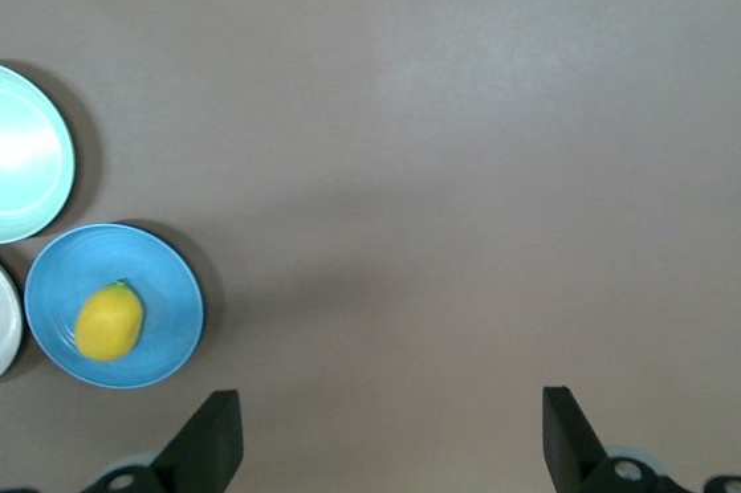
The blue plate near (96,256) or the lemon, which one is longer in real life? blue plate
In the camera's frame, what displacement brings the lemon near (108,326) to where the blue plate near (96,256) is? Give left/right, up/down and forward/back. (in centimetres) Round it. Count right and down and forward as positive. -4, -7, 4
